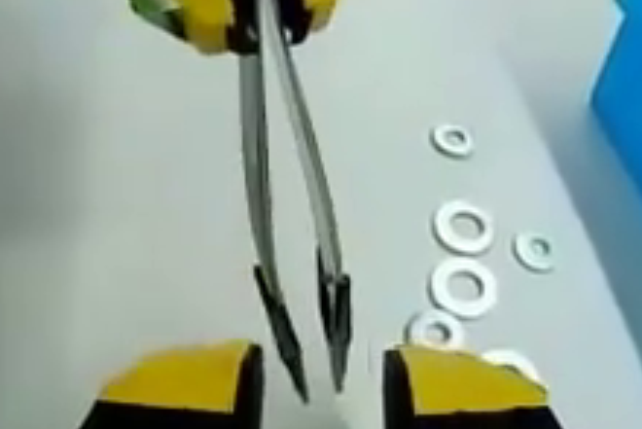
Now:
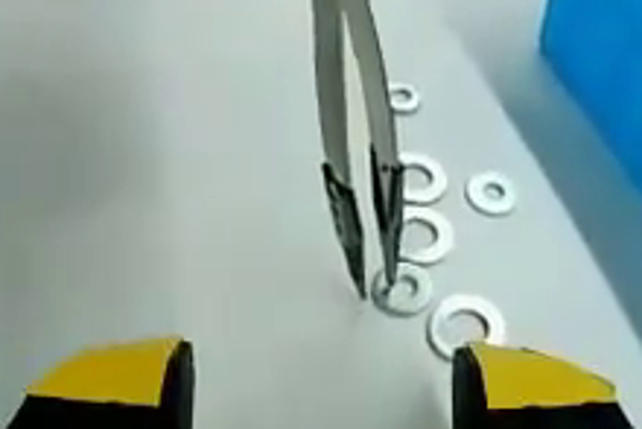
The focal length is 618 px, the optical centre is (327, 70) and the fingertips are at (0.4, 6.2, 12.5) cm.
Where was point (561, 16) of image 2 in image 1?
[616, 75]
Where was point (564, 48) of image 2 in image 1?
[615, 108]
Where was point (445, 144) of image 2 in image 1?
[496, 194]
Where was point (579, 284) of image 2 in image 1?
[610, 350]
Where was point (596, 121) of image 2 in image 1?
[641, 186]
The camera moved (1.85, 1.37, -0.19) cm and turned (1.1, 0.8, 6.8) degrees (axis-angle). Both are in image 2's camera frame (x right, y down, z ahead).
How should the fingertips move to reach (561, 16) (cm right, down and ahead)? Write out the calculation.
In image 1: (616, 75)
Lens distortion: too large to triangulate
Estimated depth ≈ 20.9 cm
Right of the camera ≈ 8.4 cm
Down from the camera ≈ -1.9 cm
From the fingertips = (right, down, depth) − fingertips = (8.4, -1.9, 20.9) − (0.4, 6.2, 12.5) = (8.0, -8.1, 8.4) cm
Is that point where the fingertips would close? no
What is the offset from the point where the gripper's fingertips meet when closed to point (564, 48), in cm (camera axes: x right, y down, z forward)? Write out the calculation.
In image 1: (615, 108)
Lens distortion: too large to triangulate
Estimated depth ≈ 21.1 cm
Right of the camera ≈ 8.6 cm
Down from the camera ≈ -0.8 cm
From the fingertips = (right, down, depth) − fingertips = (8.6, -0.8, 21.1) − (0.4, 6.2, 12.5) = (8.2, -7.0, 8.6) cm
Is that point where the fingertips would close? no
